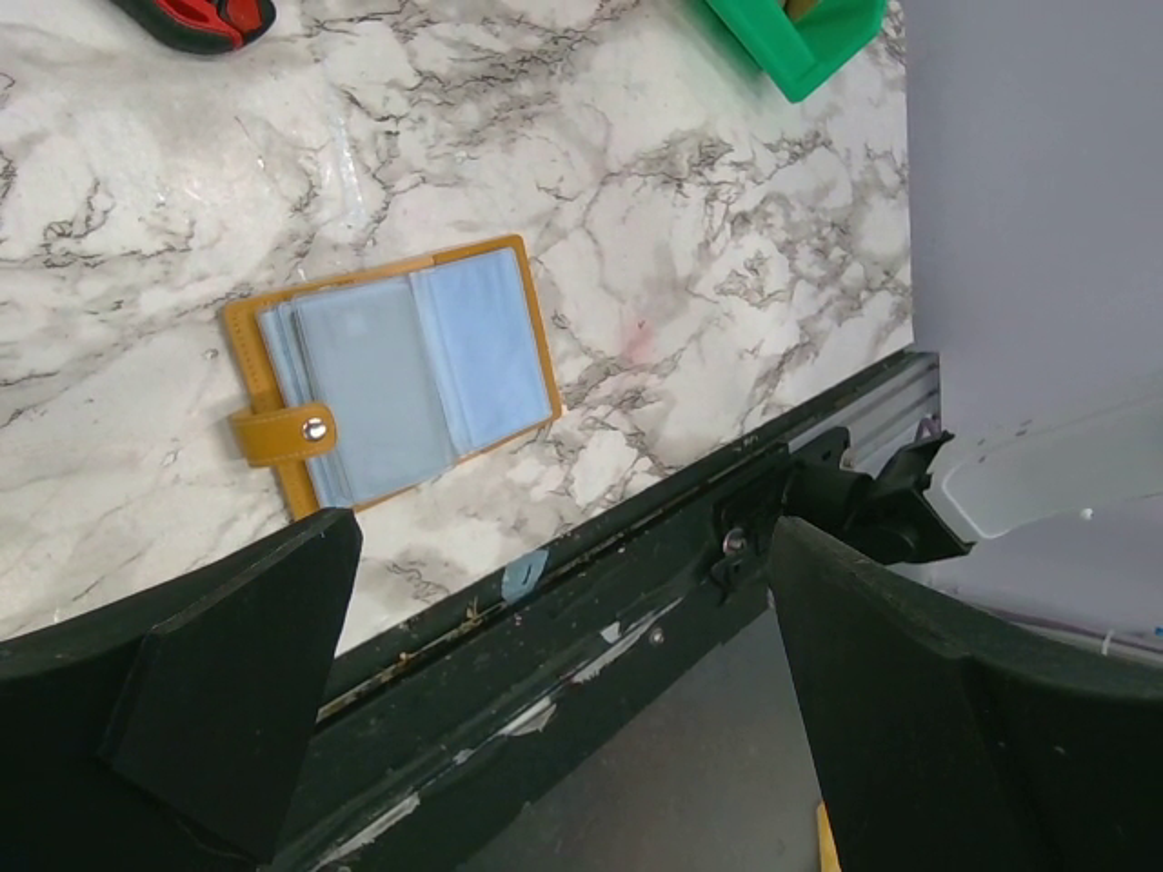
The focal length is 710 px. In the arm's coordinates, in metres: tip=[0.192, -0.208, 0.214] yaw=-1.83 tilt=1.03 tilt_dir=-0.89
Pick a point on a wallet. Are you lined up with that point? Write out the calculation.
Wallet: at (386, 373)
Spot straight below the gripper: (242, 455)
Offset right in the picture: about 0.064 m
Offset up in the picture: about 0.032 m
Picture right, in the arm's axes = (cos(yaw), sin(yaw)) = (cos(-1.83), sin(-1.83)) = (-0.256, -0.967)
Picture up, in the arm's axes = (-sin(yaw), cos(yaw)) = (0.967, -0.256)
Move = offset right * picture right + offset up * picture up = 0.064 * (-0.256, -0.967) + 0.032 * (0.967, -0.256) = (0.015, -0.070) m
Target = tip + move = (0.192, -0.208) + (0.015, -0.070) = (0.207, -0.278) m
Distance to move = sqrt(0.015^2 + (-0.070)^2) = 0.072 m
Lined up (within 0.02 m)? 0.072 >= 0.02, so no
